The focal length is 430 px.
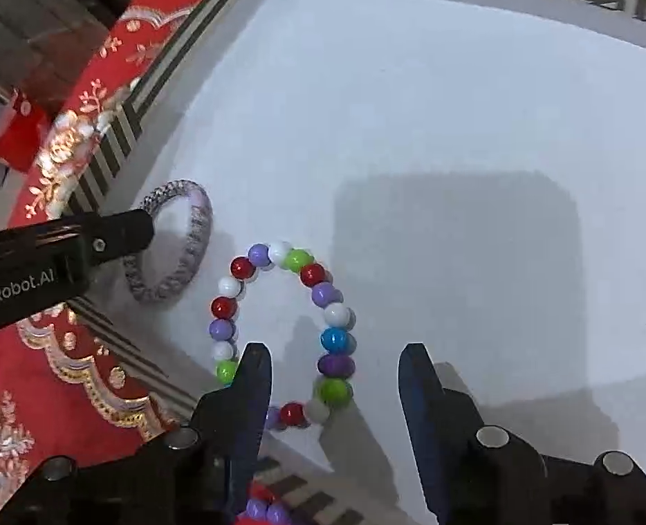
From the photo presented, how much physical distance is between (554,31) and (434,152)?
0.09 m

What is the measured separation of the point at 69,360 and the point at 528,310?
0.24 metres

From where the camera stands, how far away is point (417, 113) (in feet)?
0.56

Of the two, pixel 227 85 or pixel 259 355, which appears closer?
pixel 259 355

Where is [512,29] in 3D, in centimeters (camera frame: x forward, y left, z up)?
(16.6, -9.0, 11.0)

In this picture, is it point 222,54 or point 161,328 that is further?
point 222,54

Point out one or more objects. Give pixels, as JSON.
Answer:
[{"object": "multicoloured bead bracelet", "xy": [285, 328]}]

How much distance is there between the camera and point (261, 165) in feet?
0.64

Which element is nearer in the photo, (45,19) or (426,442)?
(426,442)

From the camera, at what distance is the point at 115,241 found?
160 millimetres

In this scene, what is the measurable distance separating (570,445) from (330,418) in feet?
0.28

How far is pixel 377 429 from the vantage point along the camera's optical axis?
141mm

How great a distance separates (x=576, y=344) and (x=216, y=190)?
0.556ft

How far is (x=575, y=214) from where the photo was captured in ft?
0.44

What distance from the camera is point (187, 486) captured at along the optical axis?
7.0 centimetres

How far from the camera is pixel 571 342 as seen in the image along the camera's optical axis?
4.90 inches

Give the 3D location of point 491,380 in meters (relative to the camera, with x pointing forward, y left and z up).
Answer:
(0.132, -0.056, -0.040)

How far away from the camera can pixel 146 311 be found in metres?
0.20
